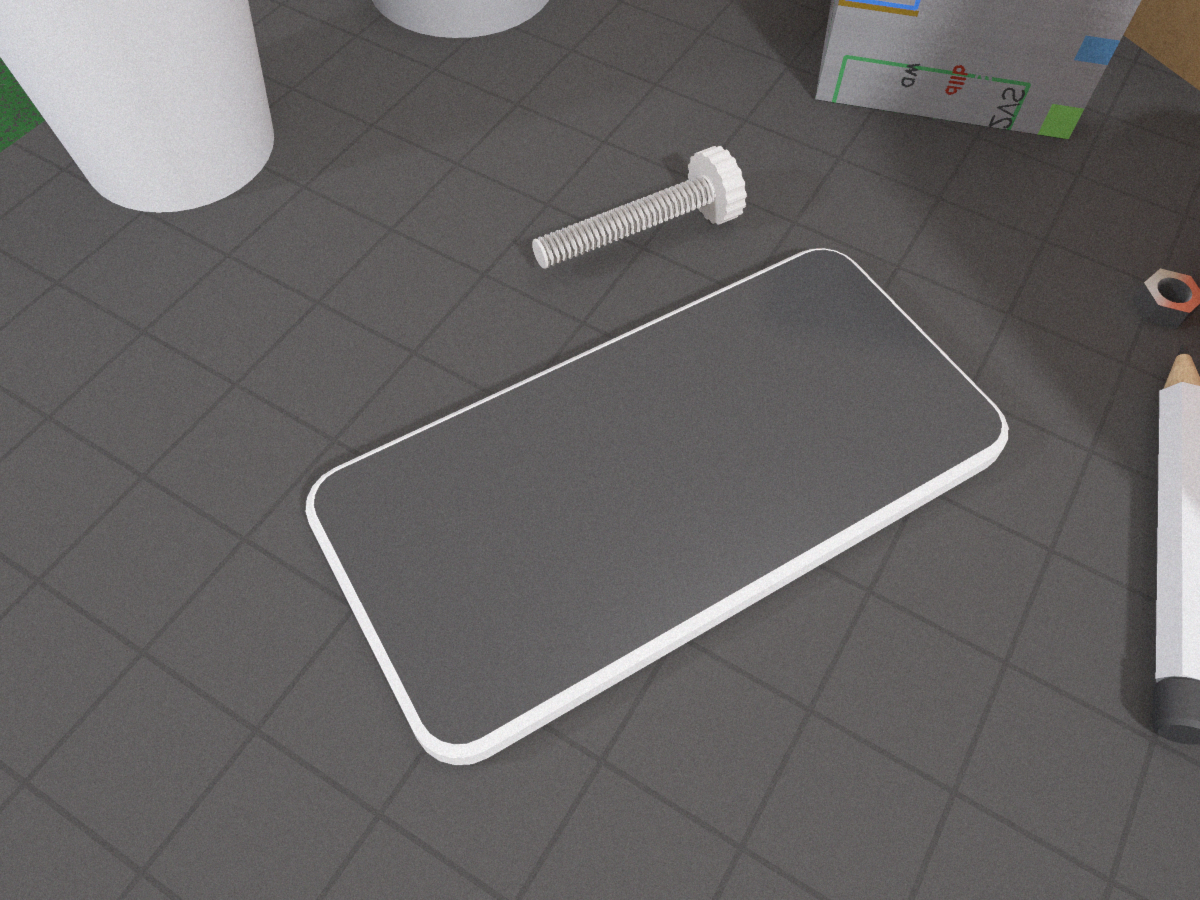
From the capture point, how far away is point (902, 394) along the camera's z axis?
0.225 meters

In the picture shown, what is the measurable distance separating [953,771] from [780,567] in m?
0.050

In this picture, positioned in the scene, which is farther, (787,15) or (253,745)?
(787,15)

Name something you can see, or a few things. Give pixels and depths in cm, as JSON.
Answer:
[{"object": "pencil", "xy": [1178, 557], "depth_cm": 20.3}, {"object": "phone", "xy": [641, 495], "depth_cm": 21.0}]

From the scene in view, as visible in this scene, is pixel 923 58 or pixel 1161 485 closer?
pixel 1161 485

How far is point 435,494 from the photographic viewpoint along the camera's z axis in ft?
0.686

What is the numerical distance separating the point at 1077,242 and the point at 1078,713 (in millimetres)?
132

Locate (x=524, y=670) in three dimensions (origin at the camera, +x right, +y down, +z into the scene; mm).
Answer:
(-14, 42, 189)

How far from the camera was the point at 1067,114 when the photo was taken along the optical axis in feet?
0.912

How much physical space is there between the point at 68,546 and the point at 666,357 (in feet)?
0.449

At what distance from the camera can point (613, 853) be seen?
179mm

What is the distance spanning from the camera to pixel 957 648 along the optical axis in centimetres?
20.2

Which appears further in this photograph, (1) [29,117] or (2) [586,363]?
(1) [29,117]

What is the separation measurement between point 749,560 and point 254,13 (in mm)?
238

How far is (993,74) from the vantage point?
0.895 feet

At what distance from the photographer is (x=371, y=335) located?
242 millimetres

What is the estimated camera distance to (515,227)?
0.862 ft

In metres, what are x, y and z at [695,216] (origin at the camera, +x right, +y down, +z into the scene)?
(0.026, -0.063, 0.266)
